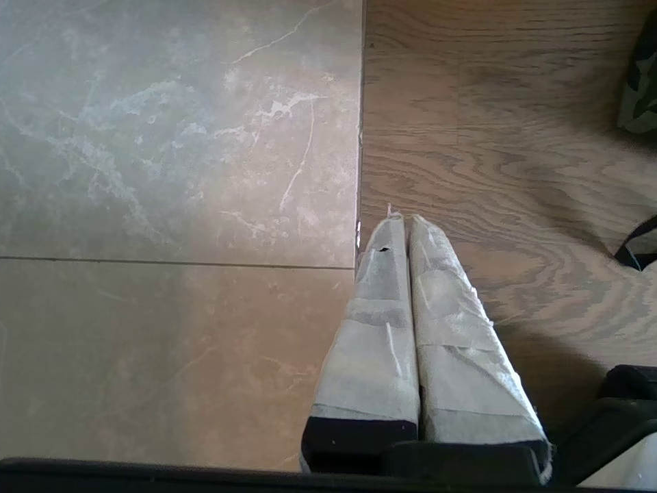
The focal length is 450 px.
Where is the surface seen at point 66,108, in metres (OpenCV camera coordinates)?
(-0.337, -0.179, 0.606)

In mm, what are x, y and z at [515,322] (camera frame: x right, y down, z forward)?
(246, 100, 561)

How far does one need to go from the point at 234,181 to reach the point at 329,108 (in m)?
0.155

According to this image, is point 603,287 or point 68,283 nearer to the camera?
point 603,287

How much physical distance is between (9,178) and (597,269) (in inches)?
30.60

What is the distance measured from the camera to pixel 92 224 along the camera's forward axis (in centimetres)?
59.6

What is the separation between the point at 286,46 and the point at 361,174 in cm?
19.7

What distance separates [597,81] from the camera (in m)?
0.560

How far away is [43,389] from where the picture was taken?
599mm

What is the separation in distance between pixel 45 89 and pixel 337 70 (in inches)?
15.03

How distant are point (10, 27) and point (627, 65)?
817 millimetres

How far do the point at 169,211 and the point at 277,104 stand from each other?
7.73 inches

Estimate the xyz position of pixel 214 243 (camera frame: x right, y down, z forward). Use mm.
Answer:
(-142, -4, 582)

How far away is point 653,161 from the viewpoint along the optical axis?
0.551m

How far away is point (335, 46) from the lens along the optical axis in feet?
1.934

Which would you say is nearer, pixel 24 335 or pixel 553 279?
pixel 553 279

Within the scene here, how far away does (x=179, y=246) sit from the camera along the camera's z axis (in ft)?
1.920

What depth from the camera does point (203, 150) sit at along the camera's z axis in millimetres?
589

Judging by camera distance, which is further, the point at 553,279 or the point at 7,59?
the point at 7,59

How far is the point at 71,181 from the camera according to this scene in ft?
1.972

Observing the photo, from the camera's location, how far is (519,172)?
566 mm
